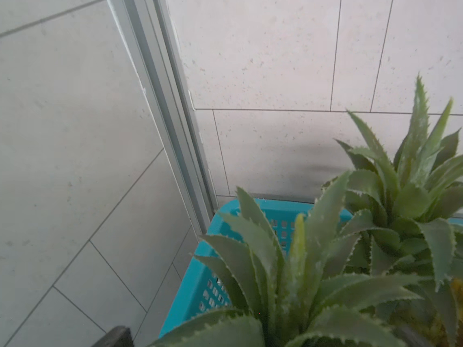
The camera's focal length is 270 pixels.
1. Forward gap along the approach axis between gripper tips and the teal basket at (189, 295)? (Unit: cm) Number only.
11
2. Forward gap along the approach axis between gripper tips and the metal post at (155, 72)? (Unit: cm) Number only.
20
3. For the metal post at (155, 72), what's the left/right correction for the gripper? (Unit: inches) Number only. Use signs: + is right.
-4
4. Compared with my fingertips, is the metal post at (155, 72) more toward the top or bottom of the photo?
top
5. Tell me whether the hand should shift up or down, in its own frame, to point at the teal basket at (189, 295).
down
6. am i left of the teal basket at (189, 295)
nope
